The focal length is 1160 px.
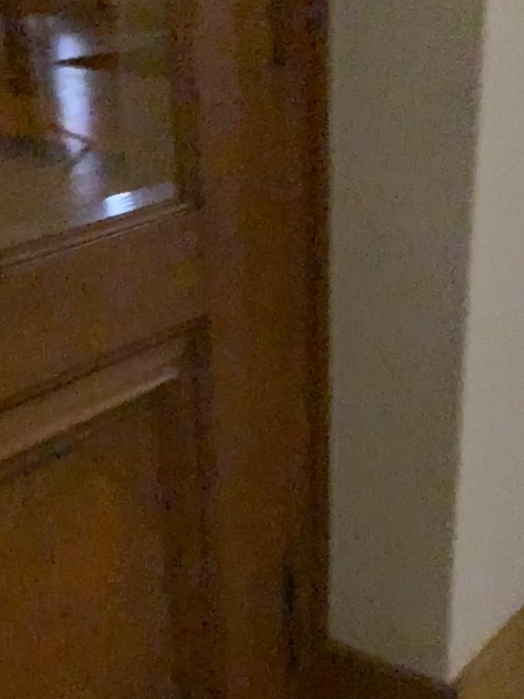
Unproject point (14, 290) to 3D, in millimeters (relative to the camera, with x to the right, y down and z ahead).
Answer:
(-270, -64, 1295)

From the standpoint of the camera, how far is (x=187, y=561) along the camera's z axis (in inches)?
66.5

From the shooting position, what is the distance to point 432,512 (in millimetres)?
1809

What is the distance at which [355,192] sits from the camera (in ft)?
5.60

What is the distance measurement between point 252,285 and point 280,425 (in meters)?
0.28

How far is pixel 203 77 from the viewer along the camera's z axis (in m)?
1.51

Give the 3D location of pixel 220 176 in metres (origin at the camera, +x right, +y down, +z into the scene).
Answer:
(-0.05, -0.23, 1.54)

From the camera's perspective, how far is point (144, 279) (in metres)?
1.47

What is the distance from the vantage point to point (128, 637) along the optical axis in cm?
160

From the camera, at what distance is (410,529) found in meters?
1.87

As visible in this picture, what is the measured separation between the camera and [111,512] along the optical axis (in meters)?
1.52

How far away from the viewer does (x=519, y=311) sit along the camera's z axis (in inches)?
74.4

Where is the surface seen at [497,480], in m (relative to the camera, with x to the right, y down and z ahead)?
(0.40, 0.22, 1.94)
